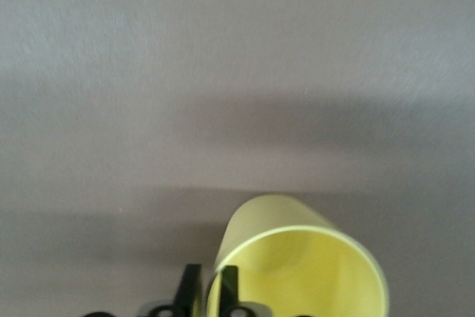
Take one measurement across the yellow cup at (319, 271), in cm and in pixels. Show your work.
Physical span ≈ 7.5 cm
Edges: (214, 272), (381, 271)
Span in the image = √((381 - 214)² + (272 - 271)²) = 167 px
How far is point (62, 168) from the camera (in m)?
0.220
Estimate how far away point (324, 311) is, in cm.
19.5
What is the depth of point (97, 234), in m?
0.229
